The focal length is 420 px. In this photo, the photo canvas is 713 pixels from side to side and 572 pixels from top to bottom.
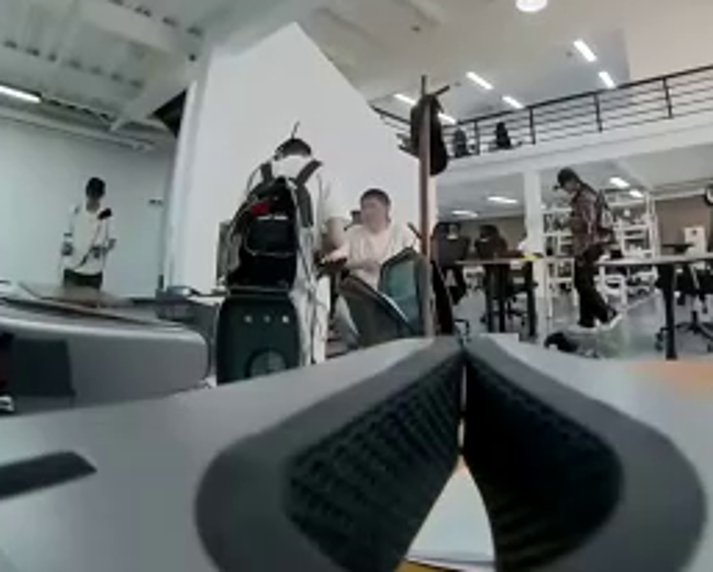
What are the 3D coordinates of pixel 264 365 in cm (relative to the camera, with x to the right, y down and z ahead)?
(-29.6, 26.0, 145.6)

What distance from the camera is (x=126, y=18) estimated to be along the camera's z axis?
2.83m

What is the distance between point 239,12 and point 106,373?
3225 millimetres

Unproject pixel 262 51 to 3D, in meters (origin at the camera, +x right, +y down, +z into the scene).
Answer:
(-0.913, -1.957, 3.314)

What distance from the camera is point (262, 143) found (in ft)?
11.24

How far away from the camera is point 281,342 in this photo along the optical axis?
145.2 centimetres

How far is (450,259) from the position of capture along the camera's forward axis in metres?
4.26

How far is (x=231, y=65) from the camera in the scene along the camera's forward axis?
310.9 centimetres

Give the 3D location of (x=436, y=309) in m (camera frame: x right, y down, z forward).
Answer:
(0.240, 0.077, 1.301)

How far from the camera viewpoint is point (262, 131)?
134.27 inches

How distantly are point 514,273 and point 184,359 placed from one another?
4.29 meters

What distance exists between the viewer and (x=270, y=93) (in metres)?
3.42

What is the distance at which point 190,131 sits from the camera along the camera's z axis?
3.16m

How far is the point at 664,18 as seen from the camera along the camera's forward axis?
393.0 cm
